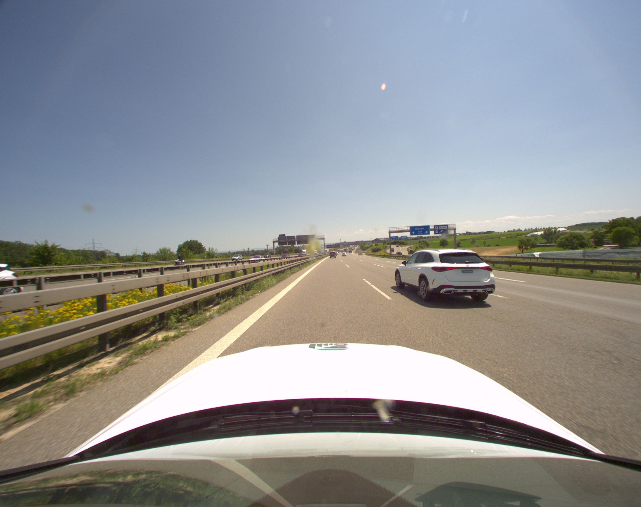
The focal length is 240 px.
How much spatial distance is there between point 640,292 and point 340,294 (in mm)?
10636

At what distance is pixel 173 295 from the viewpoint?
5.11m

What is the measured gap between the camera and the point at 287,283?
12810 millimetres

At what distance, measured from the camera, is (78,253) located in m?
30.9

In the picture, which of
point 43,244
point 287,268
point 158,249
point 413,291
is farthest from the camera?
point 158,249

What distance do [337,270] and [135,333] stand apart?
59.7 feet

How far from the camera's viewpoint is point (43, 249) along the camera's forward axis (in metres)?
27.3

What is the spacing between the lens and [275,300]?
8060 millimetres

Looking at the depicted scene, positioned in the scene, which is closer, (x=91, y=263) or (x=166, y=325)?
(x=166, y=325)

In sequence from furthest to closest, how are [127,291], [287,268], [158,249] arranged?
[158,249] → [287,268] → [127,291]

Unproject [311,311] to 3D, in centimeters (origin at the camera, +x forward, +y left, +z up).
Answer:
(643, 37, -156)

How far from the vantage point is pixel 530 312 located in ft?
19.6

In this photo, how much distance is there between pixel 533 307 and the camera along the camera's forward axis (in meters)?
6.49

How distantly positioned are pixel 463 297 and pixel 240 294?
7.39 m

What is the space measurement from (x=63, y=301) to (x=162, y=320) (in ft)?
7.19

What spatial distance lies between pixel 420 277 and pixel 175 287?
8373mm

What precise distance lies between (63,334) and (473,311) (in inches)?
307

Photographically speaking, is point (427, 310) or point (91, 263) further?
point (91, 263)

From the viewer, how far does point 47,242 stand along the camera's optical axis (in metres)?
28.5

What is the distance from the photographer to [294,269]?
21.9 meters

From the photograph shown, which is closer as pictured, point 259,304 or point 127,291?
point 127,291

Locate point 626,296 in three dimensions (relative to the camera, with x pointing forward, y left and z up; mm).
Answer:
(7737, -9714, -1425)

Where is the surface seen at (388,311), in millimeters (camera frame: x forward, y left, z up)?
(6290, -1678, -1530)
